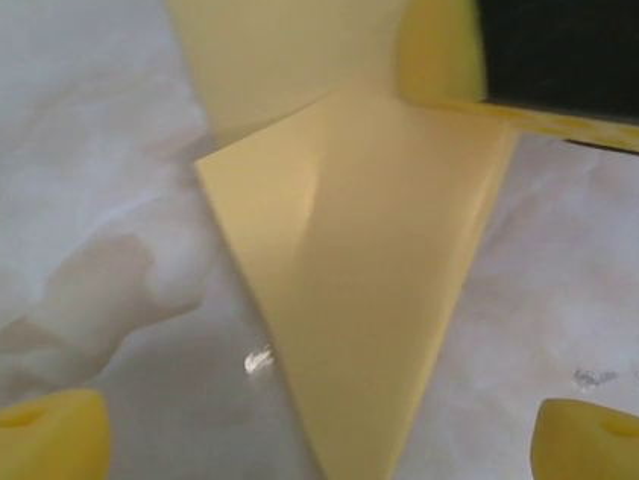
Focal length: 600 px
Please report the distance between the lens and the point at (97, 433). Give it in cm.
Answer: Depth: 9.2 centimeters.
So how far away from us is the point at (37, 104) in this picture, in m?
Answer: Close to 0.147 meters.
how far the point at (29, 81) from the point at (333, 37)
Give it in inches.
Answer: About 3.1 inches apart.
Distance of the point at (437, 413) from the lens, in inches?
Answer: 5.9 inches, roughly.
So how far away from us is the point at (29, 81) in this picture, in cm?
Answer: Depth: 14.7 centimeters.
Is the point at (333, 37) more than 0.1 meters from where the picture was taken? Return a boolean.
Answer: true
